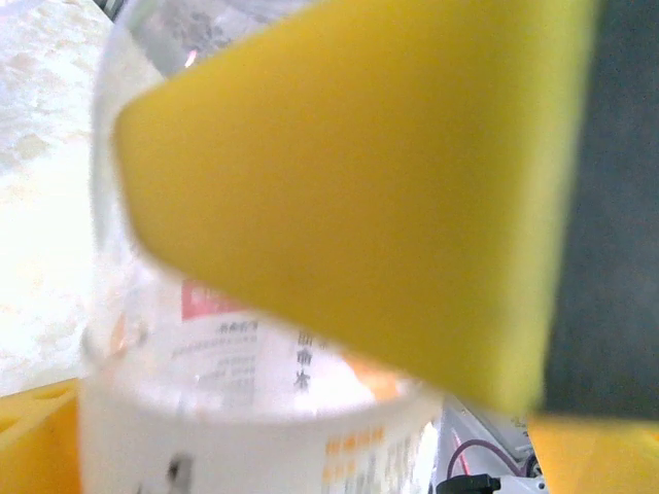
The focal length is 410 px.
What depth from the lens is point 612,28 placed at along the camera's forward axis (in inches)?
1.44

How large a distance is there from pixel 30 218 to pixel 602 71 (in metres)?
0.440

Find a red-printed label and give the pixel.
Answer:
(222,354)

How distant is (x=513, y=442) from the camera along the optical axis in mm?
689

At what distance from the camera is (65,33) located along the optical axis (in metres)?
0.517

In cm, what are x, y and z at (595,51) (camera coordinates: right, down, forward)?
(2.5, -1.8, 3.7)

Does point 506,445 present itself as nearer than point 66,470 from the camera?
No

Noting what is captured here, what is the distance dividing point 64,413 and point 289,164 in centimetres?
6.9

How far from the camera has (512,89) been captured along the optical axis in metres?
0.036

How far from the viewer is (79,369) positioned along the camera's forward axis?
32.8 centimetres

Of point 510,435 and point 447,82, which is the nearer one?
point 447,82

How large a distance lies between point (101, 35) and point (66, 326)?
1.445 feet

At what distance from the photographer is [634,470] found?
2.53 inches

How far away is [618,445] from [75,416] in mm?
97

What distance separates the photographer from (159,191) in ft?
0.148

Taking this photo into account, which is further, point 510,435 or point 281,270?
point 510,435

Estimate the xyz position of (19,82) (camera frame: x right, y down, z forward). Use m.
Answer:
(-0.327, -0.181, 0.432)

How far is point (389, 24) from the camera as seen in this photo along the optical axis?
0.107ft
